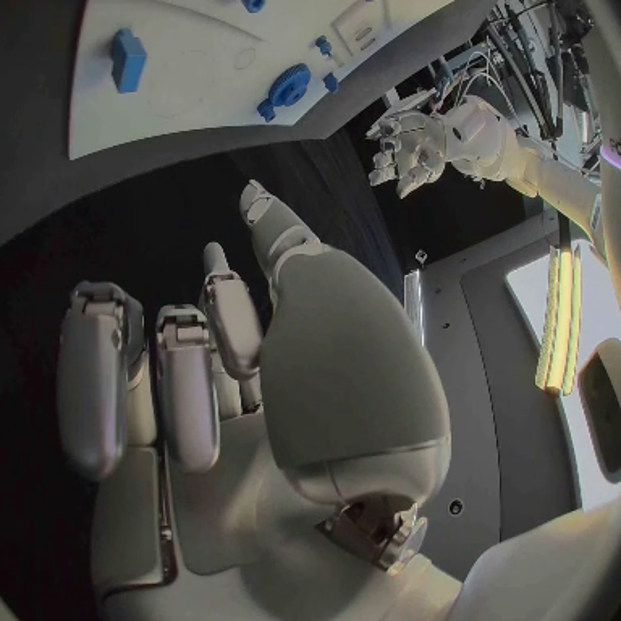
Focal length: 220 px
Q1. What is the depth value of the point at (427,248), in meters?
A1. 2.968

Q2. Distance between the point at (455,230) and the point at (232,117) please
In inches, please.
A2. 133.7

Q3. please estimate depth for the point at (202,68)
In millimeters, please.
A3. 116

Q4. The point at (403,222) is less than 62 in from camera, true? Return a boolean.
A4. False

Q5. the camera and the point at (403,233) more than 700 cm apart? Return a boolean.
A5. False

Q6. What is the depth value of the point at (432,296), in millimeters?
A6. 2537

